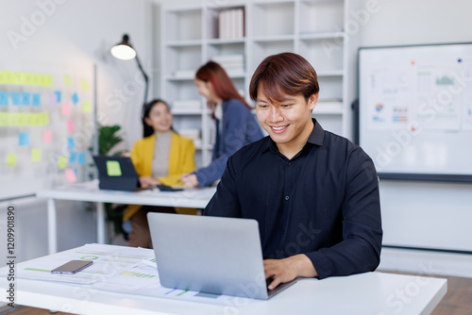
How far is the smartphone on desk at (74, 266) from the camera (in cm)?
153.5
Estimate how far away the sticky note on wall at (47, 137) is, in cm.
373.6
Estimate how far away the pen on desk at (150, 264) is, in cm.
160.0
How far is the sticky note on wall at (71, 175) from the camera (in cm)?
394.9
